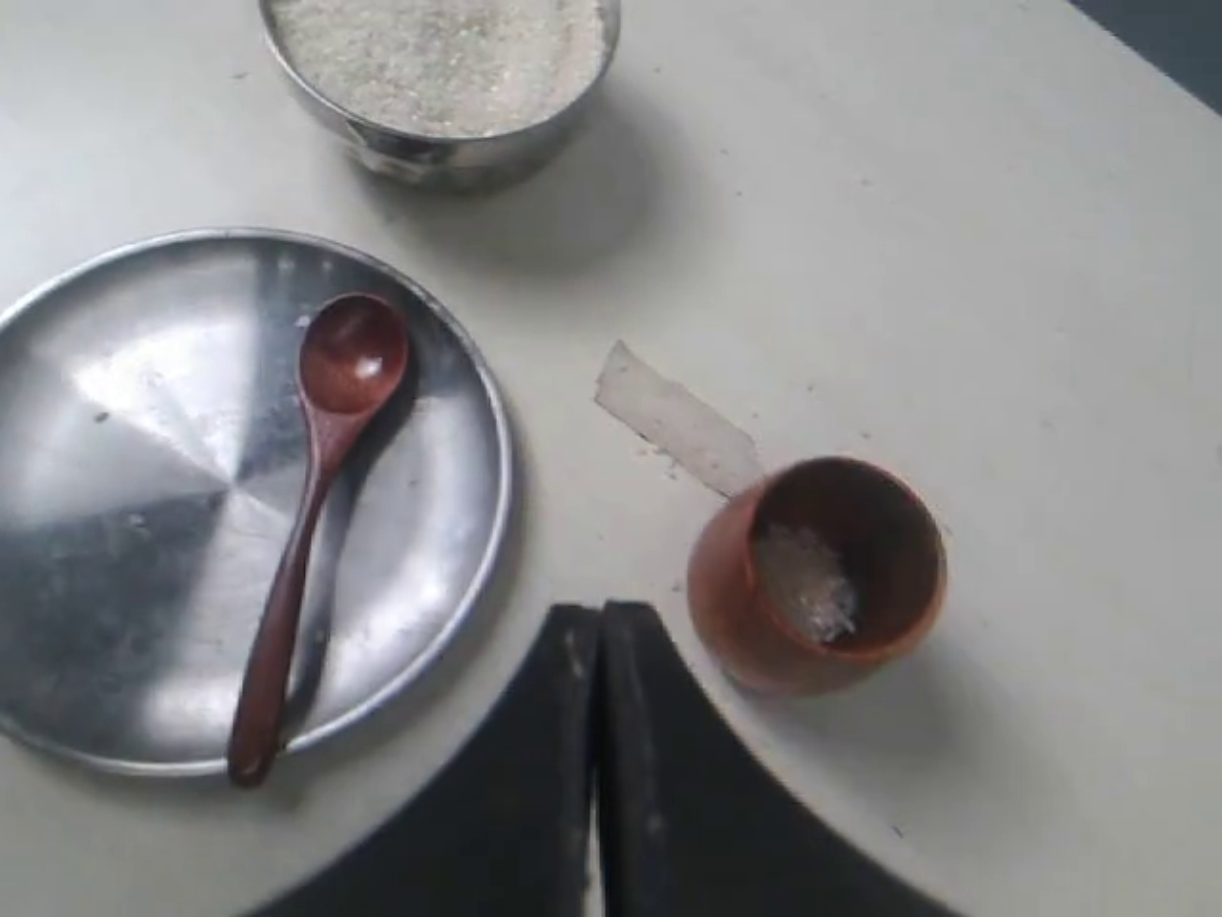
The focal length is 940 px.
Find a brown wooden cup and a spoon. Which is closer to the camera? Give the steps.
Brown wooden cup: pixel (863, 511), depth: about 32.0 cm
Spoon: pixel (354, 348), depth: about 36.6 cm
Compare the depths: 32.0 < 36.6
Closer to the camera: brown wooden cup
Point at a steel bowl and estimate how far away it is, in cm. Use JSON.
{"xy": [440, 163], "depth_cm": 35.2}
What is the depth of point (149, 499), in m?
0.338
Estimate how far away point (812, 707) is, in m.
0.348
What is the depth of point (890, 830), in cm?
33.6
